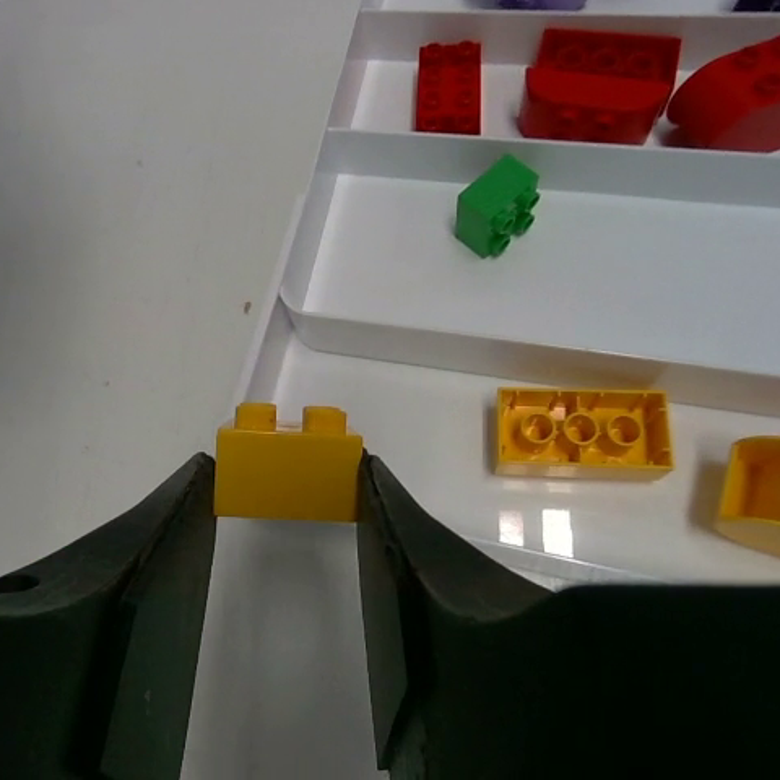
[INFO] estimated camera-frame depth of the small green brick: 10.8 inches.
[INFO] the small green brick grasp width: 1.7 inches.
